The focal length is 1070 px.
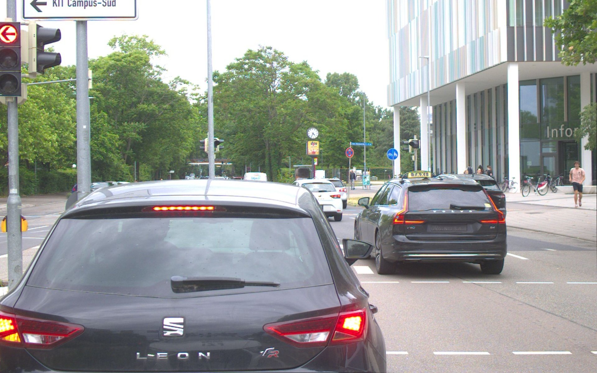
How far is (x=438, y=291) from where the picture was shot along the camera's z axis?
537 inches

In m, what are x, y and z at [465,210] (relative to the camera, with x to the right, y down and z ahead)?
(2.29, 0.38, 14.46)

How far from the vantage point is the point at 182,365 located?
4.02m

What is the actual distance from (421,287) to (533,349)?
16.7ft

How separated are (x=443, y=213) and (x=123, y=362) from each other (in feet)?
35.3

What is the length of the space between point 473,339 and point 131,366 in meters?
6.21

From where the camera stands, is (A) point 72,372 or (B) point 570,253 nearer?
(A) point 72,372

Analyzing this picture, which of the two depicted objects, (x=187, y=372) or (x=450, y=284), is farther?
(x=450, y=284)

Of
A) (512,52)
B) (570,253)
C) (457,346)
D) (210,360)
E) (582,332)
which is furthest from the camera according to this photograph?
(512,52)

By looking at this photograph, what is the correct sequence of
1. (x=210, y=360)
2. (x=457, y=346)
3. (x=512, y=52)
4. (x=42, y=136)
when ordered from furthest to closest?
1. (x=42, y=136)
2. (x=512, y=52)
3. (x=457, y=346)
4. (x=210, y=360)

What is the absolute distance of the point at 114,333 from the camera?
13.3 ft

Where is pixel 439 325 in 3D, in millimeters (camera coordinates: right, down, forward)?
(1408, 1404, 10518)

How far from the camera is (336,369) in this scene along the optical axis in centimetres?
424

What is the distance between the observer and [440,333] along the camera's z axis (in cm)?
1012

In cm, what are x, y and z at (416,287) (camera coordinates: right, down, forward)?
(159, 139, 1419)

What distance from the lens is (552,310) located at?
11715 mm

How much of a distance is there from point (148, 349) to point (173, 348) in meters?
0.10

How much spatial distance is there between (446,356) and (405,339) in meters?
1.01

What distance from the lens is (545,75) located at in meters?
77.4

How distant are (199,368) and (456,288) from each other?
412 inches

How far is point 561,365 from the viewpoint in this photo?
27.6ft

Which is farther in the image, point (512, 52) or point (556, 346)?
point (512, 52)

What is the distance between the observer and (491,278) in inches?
612
